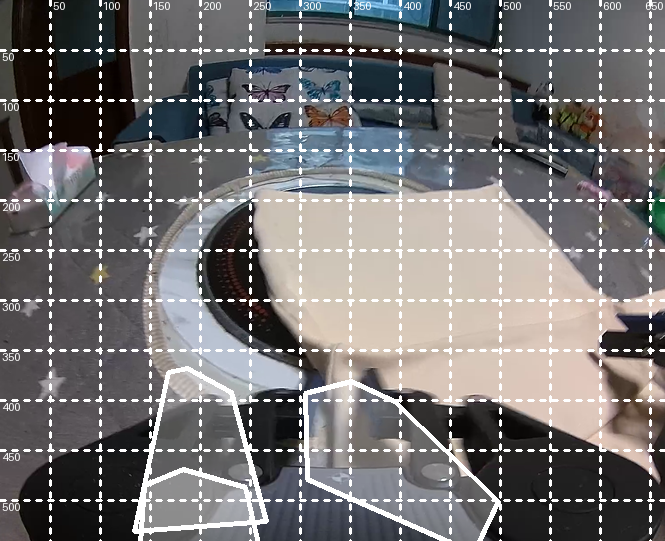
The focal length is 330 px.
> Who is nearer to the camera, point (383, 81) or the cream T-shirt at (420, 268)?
the cream T-shirt at (420, 268)
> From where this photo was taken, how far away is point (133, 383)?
165 millimetres
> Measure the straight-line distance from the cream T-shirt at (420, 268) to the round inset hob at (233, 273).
147 millimetres
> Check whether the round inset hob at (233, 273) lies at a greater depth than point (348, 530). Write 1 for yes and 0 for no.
1
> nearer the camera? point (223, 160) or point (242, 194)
point (242, 194)
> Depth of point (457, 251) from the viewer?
277 millimetres
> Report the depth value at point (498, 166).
491 millimetres
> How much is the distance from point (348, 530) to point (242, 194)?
344 millimetres
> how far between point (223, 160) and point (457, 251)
323 millimetres
